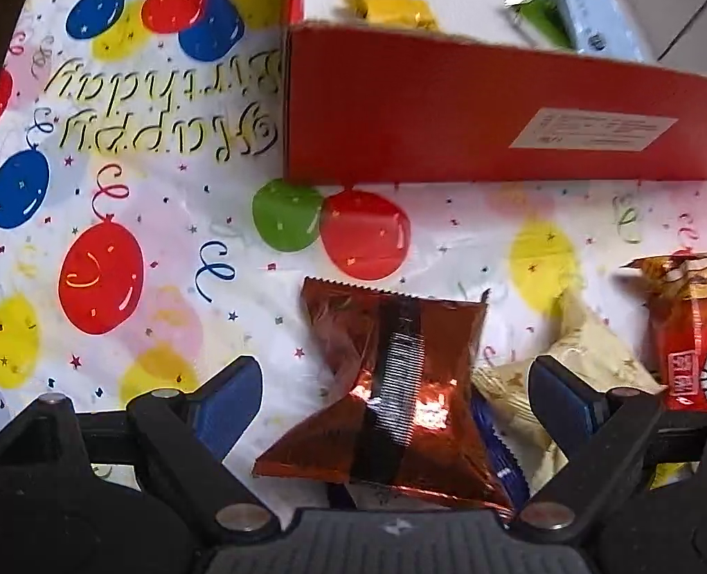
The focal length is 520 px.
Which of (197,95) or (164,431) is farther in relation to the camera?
(197,95)

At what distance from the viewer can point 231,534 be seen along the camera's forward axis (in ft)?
0.201

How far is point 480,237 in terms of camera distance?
0.808 feet

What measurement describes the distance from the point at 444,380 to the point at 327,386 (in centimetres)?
6.4

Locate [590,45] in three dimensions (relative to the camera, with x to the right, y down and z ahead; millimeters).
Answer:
(139, -141, 259)

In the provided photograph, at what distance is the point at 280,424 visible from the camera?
0.213 meters

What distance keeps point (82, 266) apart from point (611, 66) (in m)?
0.241

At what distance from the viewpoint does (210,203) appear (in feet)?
0.776

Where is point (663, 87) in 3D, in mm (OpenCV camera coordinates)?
(125, -79, 172)

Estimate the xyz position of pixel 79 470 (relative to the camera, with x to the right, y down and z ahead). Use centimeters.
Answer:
(-4.3, 2.9, 7.0)

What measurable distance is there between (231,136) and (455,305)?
5.45 inches

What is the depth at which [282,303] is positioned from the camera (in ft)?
0.747

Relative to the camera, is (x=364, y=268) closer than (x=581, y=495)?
No

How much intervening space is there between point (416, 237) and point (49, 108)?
0.215 m

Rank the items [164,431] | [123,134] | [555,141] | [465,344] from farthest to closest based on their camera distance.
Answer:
[123,134] → [555,141] → [465,344] → [164,431]

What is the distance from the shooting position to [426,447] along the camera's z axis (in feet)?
0.531

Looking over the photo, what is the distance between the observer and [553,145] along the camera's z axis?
0.221m

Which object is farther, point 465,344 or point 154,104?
point 154,104

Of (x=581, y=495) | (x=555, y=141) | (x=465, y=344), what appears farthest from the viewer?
(x=555, y=141)

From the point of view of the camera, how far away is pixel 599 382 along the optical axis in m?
0.192

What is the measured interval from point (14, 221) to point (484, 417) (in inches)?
9.62

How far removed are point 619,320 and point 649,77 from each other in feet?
0.425

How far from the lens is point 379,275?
235 mm
